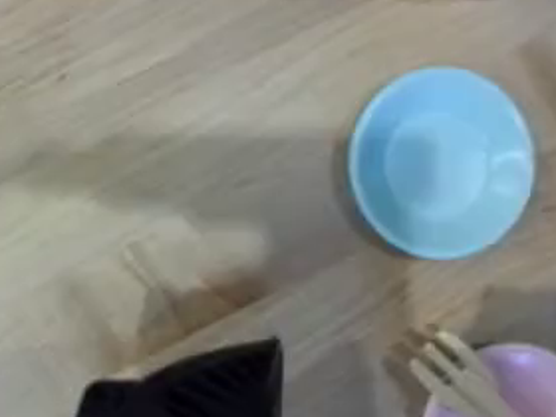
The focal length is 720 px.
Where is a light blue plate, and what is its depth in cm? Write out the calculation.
Pixel: (439, 147)
Endpoints: (375, 96), (509, 230)
Apparent span = √((509 - 375)² + (230 - 96)²) = 190 px
Physical span ≈ 8.0 cm
Depth = focal length × physical span / apparent span = 720 × 8.0 / 190 = 30.3 cm
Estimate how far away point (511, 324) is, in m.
0.324
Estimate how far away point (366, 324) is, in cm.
31.7
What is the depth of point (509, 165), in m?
0.310
